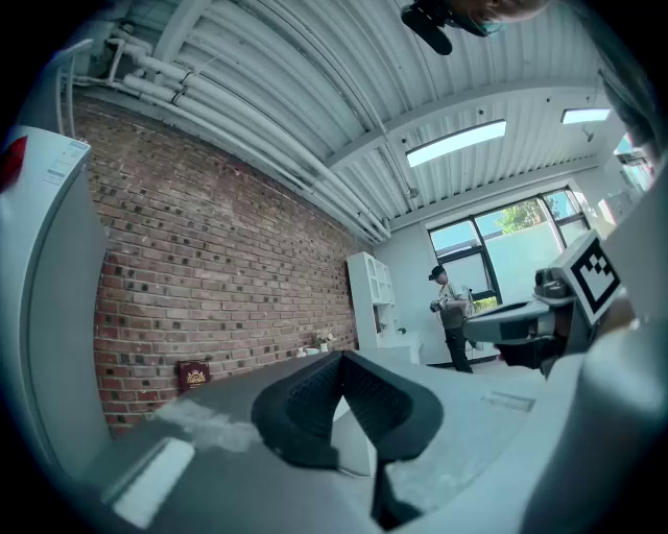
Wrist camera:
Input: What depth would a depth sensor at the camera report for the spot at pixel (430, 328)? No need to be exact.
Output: 7 feet
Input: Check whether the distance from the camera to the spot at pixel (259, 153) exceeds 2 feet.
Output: Yes
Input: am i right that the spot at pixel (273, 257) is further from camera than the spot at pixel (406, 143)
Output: No
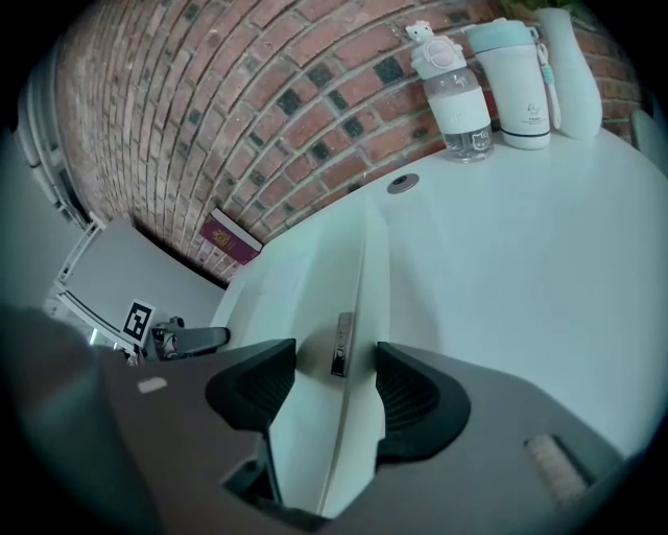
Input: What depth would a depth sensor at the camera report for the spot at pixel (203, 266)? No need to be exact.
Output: 3 feet
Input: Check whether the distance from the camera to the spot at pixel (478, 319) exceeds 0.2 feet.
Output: Yes
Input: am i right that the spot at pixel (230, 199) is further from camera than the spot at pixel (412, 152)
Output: Yes
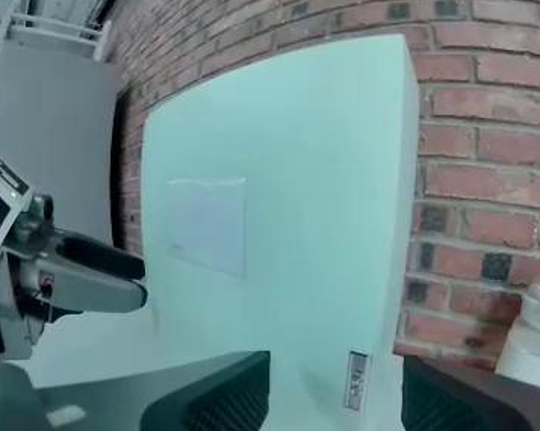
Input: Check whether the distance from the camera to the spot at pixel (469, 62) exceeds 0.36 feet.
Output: Yes
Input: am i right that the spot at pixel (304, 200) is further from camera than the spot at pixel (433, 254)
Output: No
